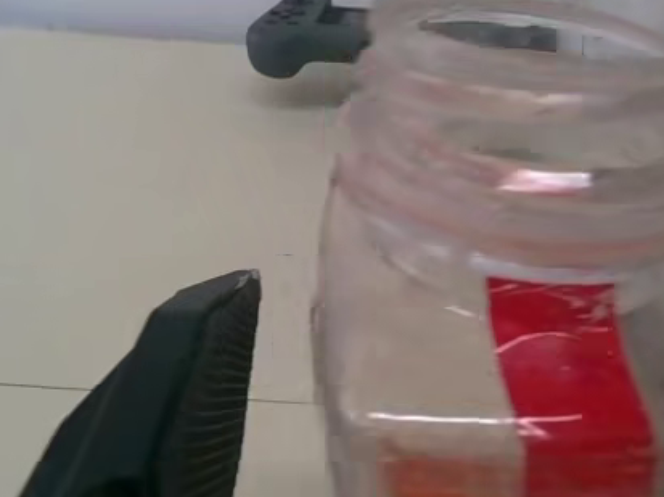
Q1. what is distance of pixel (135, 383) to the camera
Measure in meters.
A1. It's roughly 0.068 m from the lens.

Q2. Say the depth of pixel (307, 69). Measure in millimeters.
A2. The camera is 487 mm from pixel (307, 69).

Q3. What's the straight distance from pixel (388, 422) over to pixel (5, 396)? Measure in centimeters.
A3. It's about 19.8 cm.

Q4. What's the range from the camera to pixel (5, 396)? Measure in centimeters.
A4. The camera is 22.3 cm from pixel (5, 396).

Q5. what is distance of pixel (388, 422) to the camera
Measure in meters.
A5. The depth is 0.066 m.

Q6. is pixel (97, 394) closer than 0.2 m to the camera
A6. Yes.

